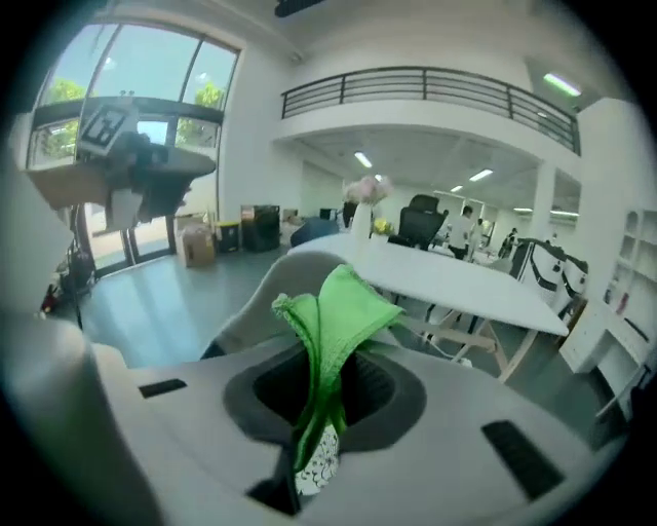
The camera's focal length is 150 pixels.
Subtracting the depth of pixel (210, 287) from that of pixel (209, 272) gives 0.28 m.
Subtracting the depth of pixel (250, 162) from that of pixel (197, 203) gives -0.38 m.
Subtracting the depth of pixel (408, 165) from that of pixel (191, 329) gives -2.83 m.
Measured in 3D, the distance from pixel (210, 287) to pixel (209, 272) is 0.41 m.
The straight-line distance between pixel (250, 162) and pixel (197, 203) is 1.33 m.
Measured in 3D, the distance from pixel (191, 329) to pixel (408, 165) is 5.61 m.
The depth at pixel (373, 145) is 3.07 m.
